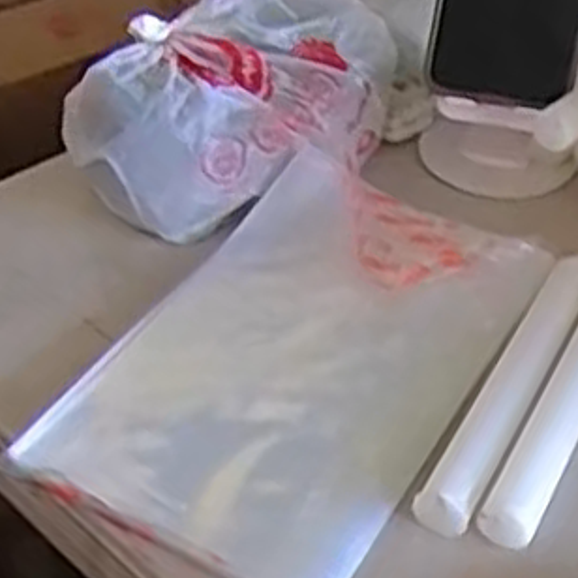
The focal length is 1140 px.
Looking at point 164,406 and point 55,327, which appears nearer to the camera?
point 164,406

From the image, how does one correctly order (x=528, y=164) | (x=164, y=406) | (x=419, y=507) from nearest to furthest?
(x=419, y=507) < (x=164, y=406) < (x=528, y=164)

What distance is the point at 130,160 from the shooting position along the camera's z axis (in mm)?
616

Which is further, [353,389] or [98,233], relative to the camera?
[98,233]

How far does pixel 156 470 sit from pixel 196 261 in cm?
15.9

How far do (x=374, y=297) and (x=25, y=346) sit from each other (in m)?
0.175

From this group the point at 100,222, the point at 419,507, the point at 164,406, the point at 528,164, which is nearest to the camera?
the point at 419,507

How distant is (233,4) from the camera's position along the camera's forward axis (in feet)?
2.229

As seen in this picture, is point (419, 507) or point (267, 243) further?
point (267, 243)

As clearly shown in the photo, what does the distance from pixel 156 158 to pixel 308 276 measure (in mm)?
105

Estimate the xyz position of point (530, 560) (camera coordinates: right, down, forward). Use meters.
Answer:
(0.098, 0.110, 0.451)

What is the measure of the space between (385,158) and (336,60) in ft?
0.233

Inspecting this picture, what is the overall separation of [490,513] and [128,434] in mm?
161

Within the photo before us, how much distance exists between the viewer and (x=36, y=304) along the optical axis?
587 mm

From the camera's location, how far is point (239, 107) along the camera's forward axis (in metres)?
0.628

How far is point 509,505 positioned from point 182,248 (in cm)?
24.9

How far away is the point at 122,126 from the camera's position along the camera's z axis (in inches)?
24.14

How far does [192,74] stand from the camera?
0.638 meters

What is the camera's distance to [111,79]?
2.032ft

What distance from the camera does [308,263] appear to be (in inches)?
23.49

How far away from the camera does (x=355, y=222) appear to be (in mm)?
610

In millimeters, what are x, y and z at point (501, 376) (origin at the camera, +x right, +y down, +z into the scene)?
(99, 40, 522)

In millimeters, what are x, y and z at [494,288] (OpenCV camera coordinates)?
(105, -1, 575)
